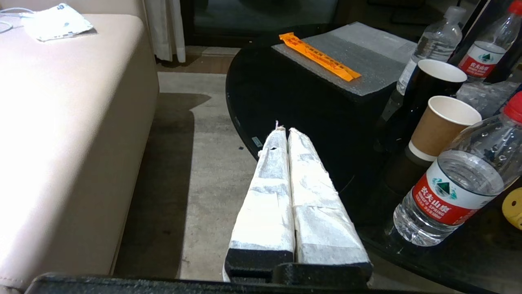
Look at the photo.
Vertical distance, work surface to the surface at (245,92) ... 0 centimeters
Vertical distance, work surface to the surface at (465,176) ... 13 centimeters
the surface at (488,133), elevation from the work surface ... 17 centimeters
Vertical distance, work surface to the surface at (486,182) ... 14 centimeters
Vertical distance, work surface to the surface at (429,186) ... 9 centimeters
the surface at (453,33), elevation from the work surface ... 15 centimeters
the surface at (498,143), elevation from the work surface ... 17 centimeters
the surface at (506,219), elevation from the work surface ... 0 centimeters
